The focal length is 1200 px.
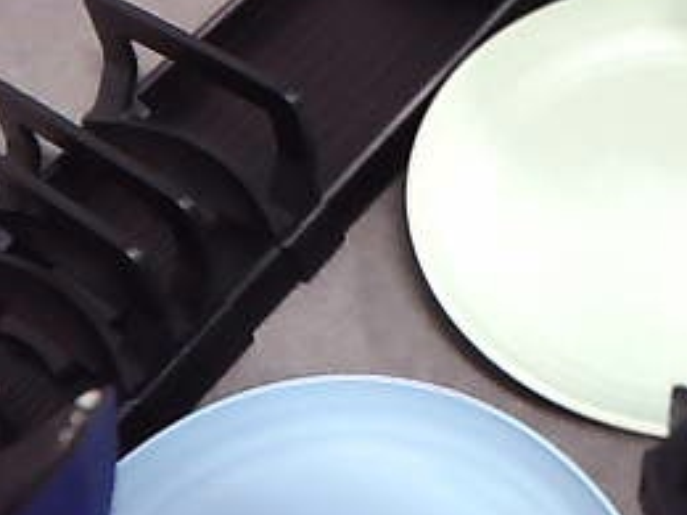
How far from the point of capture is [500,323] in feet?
1.347

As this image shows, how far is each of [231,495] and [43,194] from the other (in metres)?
0.116

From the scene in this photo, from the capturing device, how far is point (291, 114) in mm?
402

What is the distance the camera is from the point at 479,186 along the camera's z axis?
1.465 ft

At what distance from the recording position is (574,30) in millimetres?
471

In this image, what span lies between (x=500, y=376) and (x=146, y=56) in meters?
0.202

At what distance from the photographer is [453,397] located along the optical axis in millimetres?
381

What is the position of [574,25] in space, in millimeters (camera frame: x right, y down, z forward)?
(92, -93, 471)

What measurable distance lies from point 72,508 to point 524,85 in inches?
15.27

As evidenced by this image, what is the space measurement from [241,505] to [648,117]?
8.29 inches

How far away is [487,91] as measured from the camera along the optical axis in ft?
1.517

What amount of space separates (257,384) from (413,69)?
0.481ft

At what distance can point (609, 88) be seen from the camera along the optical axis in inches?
18.37

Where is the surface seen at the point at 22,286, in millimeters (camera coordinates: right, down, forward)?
(-114, 10, 433)

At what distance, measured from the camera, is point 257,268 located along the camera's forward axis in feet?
1.405

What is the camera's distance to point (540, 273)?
1.397ft

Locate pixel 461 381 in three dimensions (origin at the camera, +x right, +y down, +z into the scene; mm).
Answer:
(41, 43, 416)

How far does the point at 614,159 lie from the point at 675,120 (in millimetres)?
30
